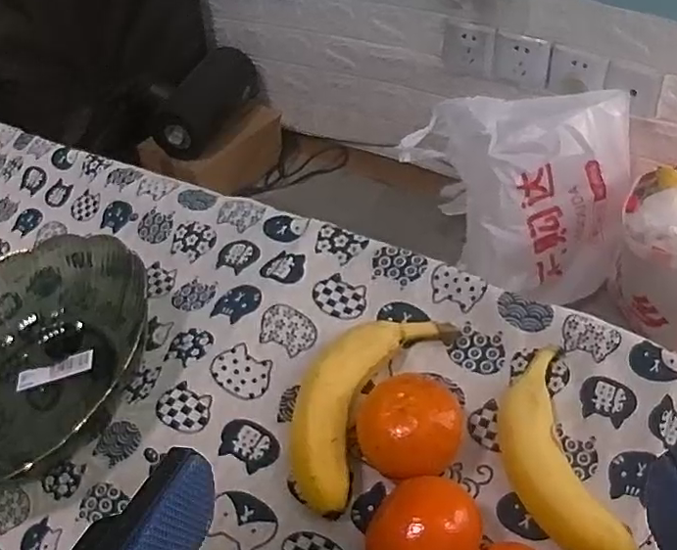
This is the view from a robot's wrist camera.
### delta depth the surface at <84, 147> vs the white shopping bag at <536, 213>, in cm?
21.7 cm

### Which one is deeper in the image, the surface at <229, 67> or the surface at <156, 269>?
the surface at <229, 67>

